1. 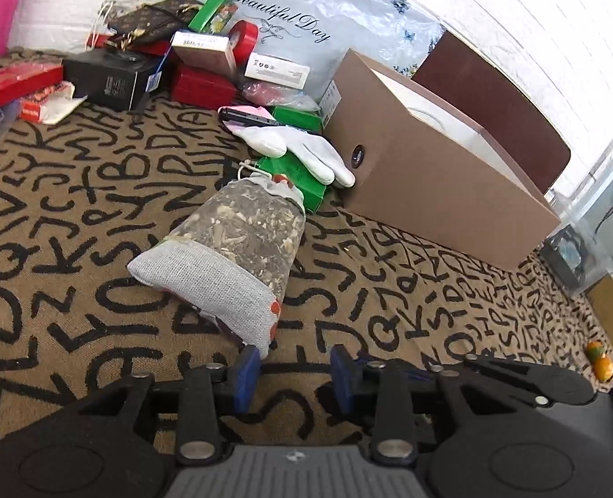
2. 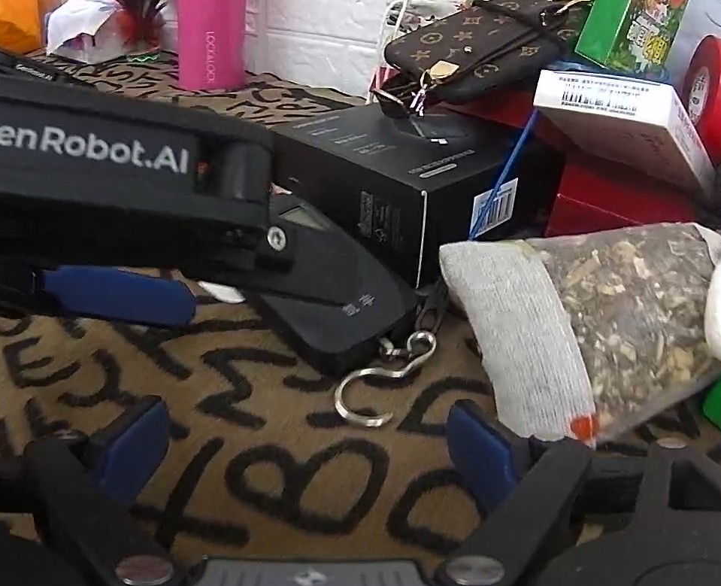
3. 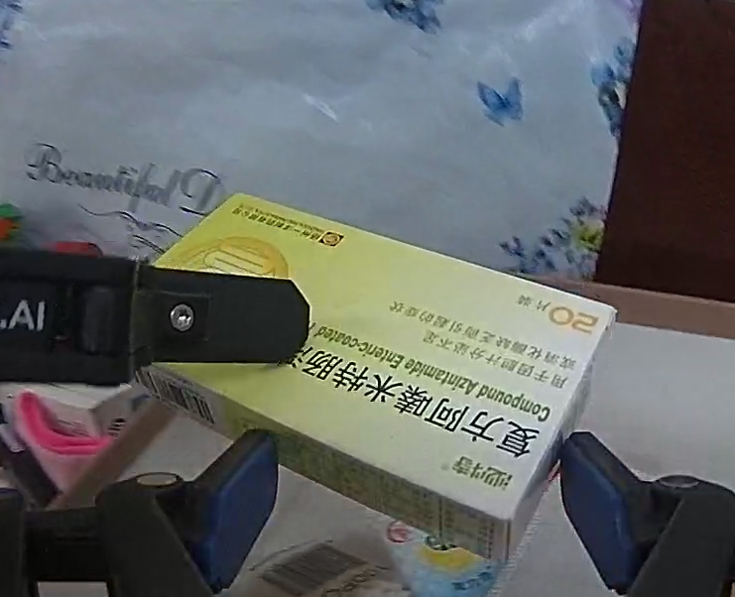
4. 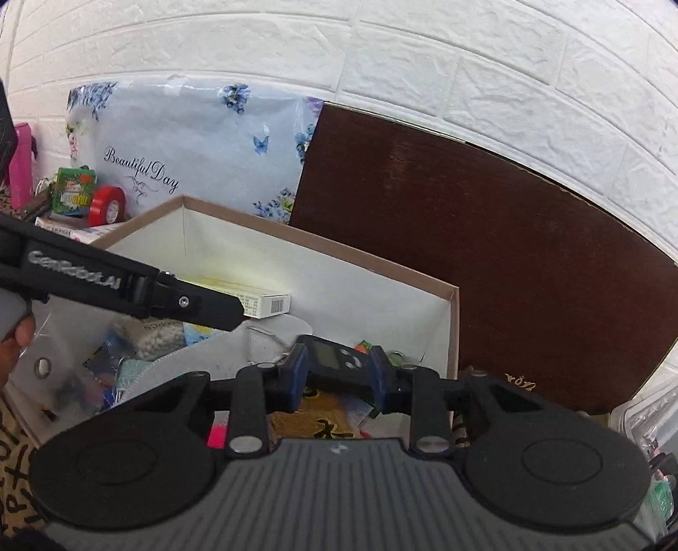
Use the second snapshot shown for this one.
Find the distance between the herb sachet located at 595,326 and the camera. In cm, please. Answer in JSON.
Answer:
{"answer_cm": 16.4}
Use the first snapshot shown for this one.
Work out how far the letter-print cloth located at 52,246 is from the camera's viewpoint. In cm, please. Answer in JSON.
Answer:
{"answer_cm": 16.1}
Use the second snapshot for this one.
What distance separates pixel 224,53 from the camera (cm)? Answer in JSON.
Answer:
{"answer_cm": 46.6}
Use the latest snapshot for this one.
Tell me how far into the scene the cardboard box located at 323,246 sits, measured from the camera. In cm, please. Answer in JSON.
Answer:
{"answer_cm": 28.9}
